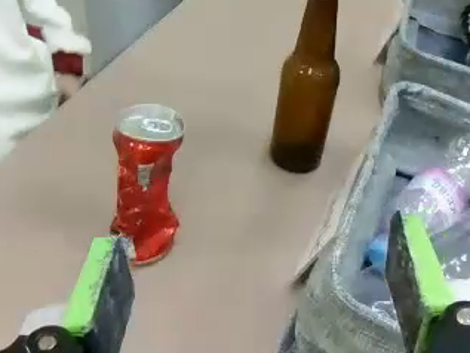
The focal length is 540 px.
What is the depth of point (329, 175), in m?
0.516
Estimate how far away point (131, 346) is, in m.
0.372
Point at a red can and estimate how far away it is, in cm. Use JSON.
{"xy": [150, 131], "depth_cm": 38.4}
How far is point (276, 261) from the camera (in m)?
0.435
